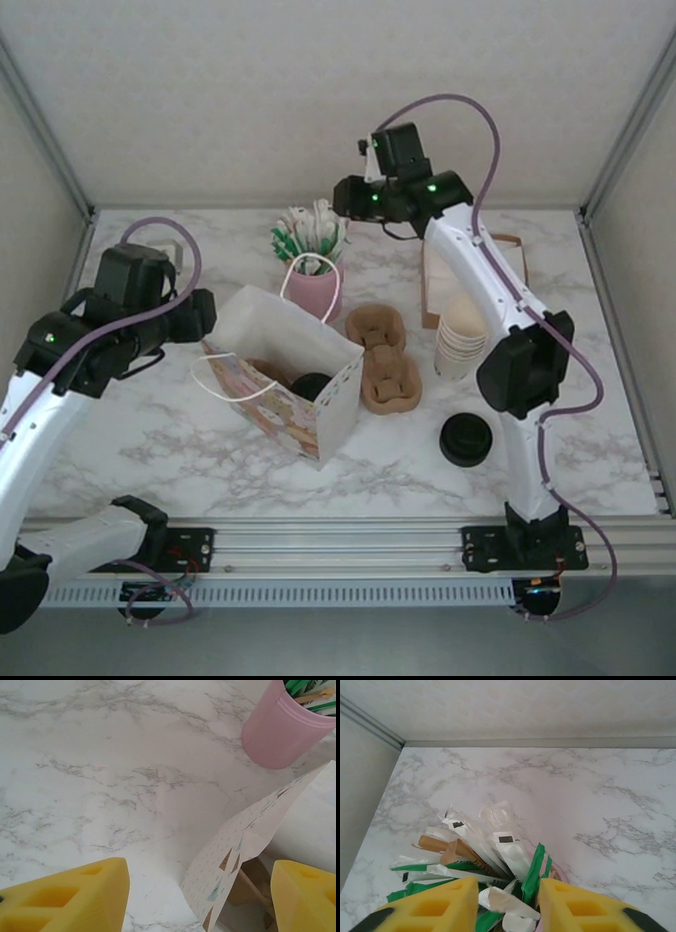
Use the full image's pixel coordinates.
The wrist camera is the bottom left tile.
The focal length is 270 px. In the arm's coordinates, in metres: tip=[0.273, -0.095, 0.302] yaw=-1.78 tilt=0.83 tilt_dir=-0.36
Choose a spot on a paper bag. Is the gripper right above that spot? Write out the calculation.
Paper bag: at (334, 825)
Where the gripper would land: (168, 873)
Gap right in the picture ~ 0.131 m
Gap up in the picture ~ 0.040 m
Picture right, in the arm's axes = (cos(yaw), sin(yaw)) = (cos(-1.78), sin(-1.78)) = (-0.208, -0.978)
Picture up, in the arm's axes = (-sin(yaw), cos(yaw)) = (0.978, -0.208)
Move = gap right * picture right + gap up * picture up = 0.131 * (-0.208, -0.978) + 0.040 * (0.978, -0.208) = (0.012, -0.136) m
Goal = tip + move = (0.273, -0.095) + (0.012, -0.136) = (0.285, -0.231) m
Distance to move = sqrt(0.012**2 + (-0.136)**2) = 0.137 m
Lined up (within 0.02 m)? 0.137 >= 0.02, so no
